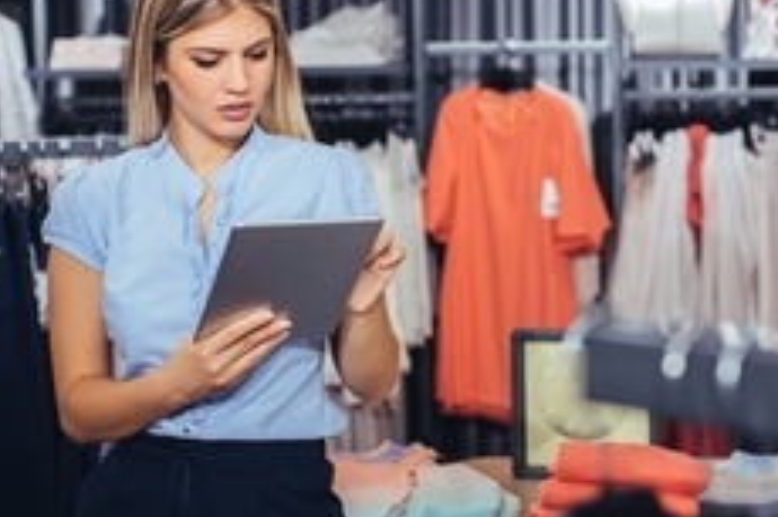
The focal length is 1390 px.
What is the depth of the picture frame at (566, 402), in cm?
241.2
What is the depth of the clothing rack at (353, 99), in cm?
454.9
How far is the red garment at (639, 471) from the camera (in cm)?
204.9
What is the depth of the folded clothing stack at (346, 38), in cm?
441.0
